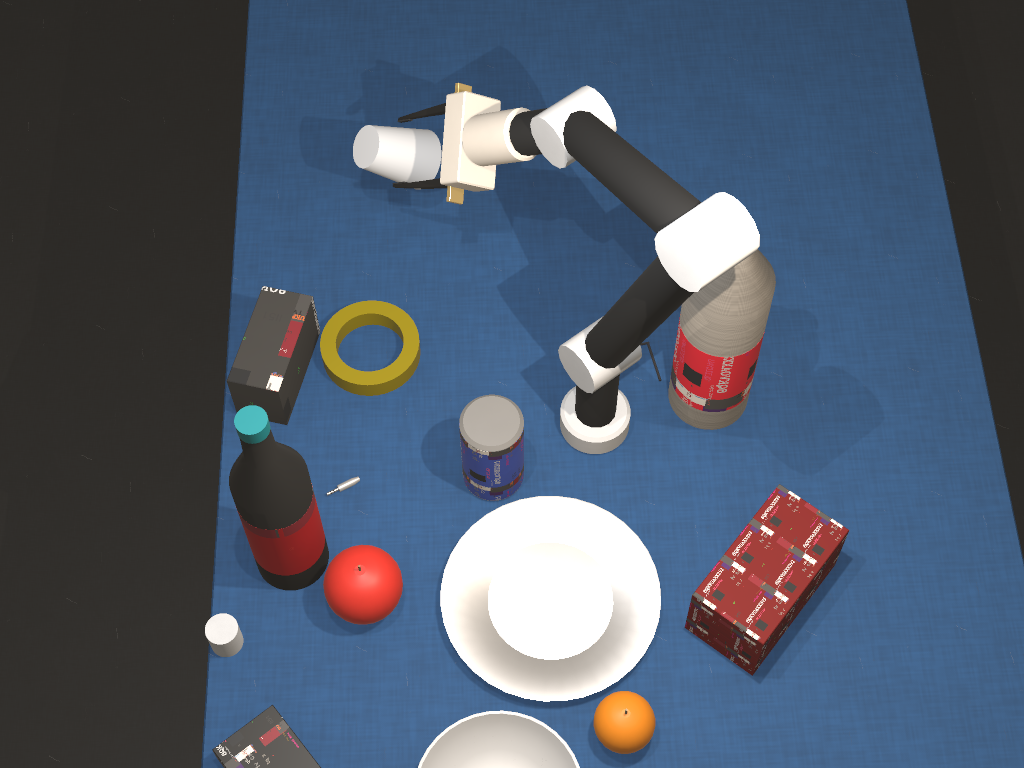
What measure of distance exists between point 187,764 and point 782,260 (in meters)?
1.093

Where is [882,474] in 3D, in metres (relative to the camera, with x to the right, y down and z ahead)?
(0.400, 0.098, 1.745)

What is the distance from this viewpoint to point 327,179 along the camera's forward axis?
1948 mm

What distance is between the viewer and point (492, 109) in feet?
5.611

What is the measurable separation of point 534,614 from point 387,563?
0.534 ft

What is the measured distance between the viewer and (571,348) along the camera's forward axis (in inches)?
63.61

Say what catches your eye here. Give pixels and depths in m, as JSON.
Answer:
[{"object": "box", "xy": [765, 579], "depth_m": 1.589}, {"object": "plate", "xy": [550, 598], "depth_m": 1.672}]

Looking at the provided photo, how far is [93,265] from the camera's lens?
268.5 centimetres

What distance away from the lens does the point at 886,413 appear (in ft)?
5.847

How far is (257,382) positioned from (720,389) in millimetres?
490

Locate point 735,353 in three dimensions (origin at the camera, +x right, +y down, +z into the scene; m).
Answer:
(0.226, -0.031, 1.635)

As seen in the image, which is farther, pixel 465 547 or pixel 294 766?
pixel 465 547

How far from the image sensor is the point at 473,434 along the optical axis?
5.362 ft

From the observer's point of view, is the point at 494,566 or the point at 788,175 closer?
the point at 494,566

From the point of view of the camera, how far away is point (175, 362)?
8.498 ft

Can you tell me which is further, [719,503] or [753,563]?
[719,503]

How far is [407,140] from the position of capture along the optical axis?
1787 millimetres

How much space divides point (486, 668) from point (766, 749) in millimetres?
288
